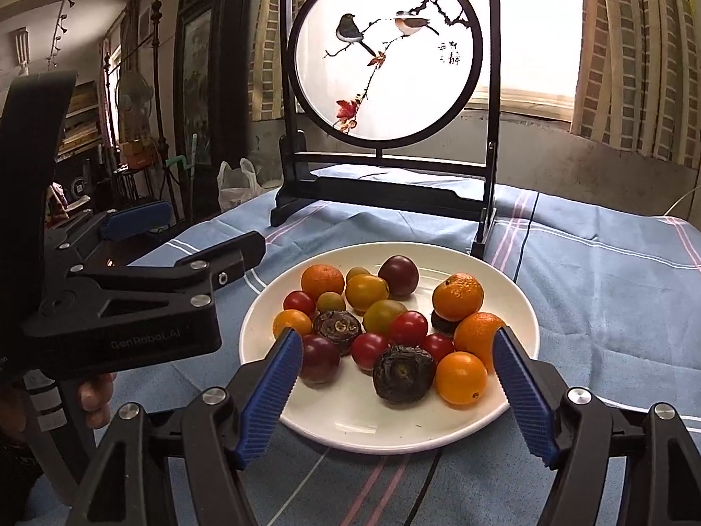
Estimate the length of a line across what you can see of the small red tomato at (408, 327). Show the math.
Actual size ≈ 2.8 cm
Opposite edges: (391, 325), (427, 331)
Size in the image = √((427 − 391)² + (331 − 325)²) = 36 px
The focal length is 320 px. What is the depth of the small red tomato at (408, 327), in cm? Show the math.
Distance from the camera = focal length × actual size ÷ size in the image = 320 × 2.8 ÷ 36 = 24.9 cm
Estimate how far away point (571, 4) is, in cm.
73.3
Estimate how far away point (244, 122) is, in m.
1.41
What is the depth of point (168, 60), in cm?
136.5
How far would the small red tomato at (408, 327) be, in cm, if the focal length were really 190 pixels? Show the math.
Distance from the camera = focal length × actual size ÷ size in the image = 190 × 2.8 ÷ 36 = 14.8 cm
